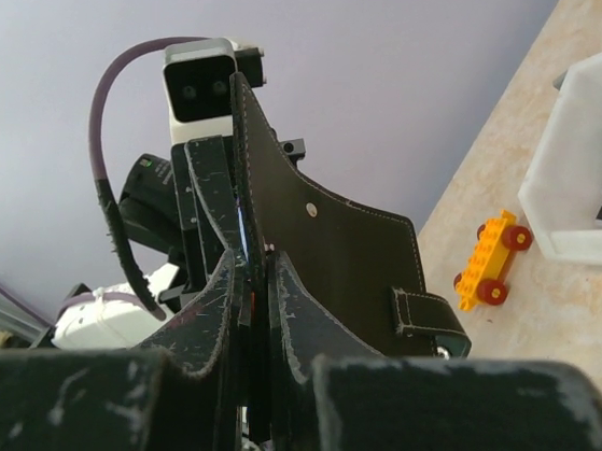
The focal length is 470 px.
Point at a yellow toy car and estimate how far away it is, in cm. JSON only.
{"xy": [505, 238], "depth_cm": 49.5}
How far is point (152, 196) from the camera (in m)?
0.337
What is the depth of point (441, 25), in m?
0.743
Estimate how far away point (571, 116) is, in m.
0.421
